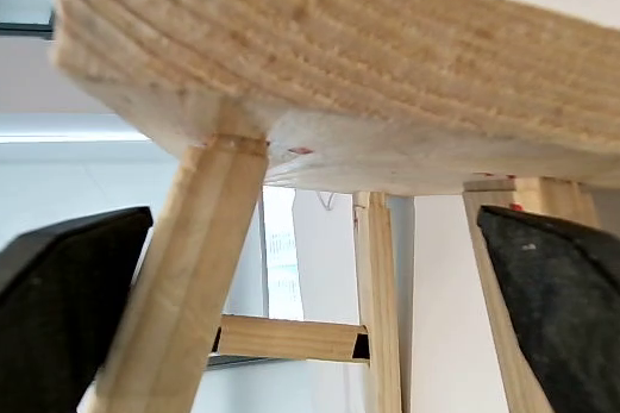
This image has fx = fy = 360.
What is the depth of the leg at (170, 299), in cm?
6.1
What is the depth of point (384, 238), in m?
0.24
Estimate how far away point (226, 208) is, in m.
0.07
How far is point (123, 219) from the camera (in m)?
0.07
